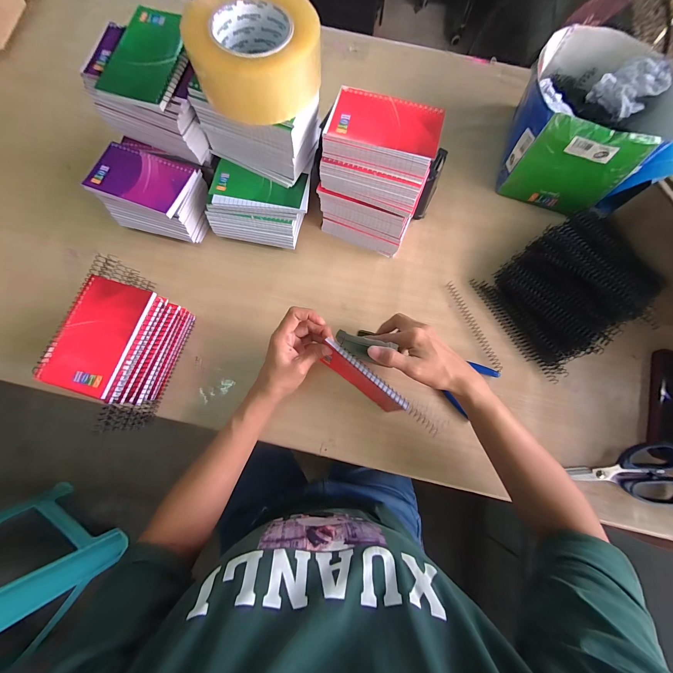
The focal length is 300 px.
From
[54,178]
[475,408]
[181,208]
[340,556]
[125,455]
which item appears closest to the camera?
[340,556]

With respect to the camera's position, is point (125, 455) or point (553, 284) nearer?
point (553, 284)

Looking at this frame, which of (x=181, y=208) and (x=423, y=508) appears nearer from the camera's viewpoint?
(x=181, y=208)

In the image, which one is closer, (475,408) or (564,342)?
(475,408)

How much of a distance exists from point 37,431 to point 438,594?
222.5cm

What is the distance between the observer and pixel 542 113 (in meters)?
0.429

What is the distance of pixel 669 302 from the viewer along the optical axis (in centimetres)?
45.5

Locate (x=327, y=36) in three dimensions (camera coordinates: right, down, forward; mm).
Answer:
(-18, -628, 621)

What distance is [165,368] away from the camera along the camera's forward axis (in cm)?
41.4

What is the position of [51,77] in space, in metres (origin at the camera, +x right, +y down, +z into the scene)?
(-0.576, -0.524, 0.601)

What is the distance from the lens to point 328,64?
23.66 inches

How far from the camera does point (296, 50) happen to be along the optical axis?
0.946 feet

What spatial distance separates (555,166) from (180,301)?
2.038ft

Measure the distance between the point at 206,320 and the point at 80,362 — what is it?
159 millimetres

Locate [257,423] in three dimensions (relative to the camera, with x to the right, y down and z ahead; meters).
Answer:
(-0.100, 0.109, 0.375)

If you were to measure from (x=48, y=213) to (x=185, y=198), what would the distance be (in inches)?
11.40

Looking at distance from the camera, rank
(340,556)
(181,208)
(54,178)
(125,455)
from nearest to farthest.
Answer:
(340,556)
(181,208)
(54,178)
(125,455)

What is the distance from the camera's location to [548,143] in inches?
17.41

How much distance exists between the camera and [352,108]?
1.169 feet

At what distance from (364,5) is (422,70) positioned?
1.610m

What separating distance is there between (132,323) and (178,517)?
229mm

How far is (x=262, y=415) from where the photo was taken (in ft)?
1.234

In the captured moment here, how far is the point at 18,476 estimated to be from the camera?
1545mm
